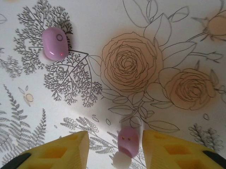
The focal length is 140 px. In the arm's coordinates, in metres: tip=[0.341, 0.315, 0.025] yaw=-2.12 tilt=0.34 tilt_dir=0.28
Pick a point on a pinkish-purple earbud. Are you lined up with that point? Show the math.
Pinkish-purple earbud: pixel (127, 145)
Where the gripper would land: (118, 130)
Gap right in the picture ~ 0.008 m
Gap up in the picture ~ -0.006 m
Picture right, in the arm's axes = (cos(yaw), sin(yaw)) = (cos(-2.12), sin(-2.12)) = (-0.522, -0.853)
Picture up, in the arm's axes = (-sin(yaw), cos(yaw)) = (0.853, -0.522)
Move = gap right * picture right + gap up * picture up = 0.008 * (-0.522, -0.853) + (-0.006) * (0.853, -0.522) = (-0.009, -0.004) m
New position = tip + move = (0.341, 0.315) + (-0.009, -0.004) = (0.332, 0.311) m
Length of the move = sqrt((-0.009)**2 + (-0.004)**2) = 0.010 m
Lined up (within 0.02 m)? 0.010 < 0.02, so yes
